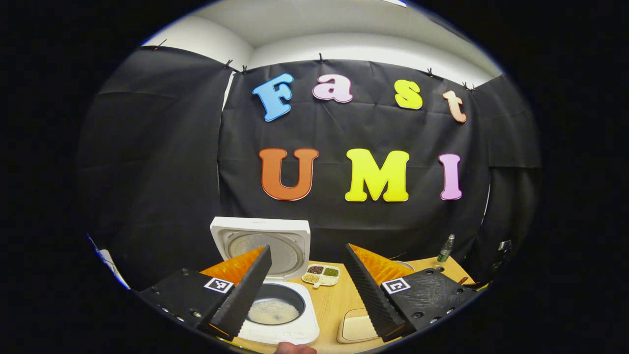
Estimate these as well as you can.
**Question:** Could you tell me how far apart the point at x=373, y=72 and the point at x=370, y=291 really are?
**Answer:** 42.5 in.

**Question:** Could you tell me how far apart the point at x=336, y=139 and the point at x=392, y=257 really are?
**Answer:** 32.4 in.

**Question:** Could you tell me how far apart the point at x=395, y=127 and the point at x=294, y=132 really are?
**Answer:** 21.7 in.

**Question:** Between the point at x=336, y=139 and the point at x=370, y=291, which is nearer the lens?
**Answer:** The point at x=370, y=291.

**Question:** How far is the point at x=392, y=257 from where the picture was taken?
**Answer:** 28.6 in.

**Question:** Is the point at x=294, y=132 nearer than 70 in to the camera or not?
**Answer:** Yes.

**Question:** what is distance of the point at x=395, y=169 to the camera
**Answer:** 28.8 in.

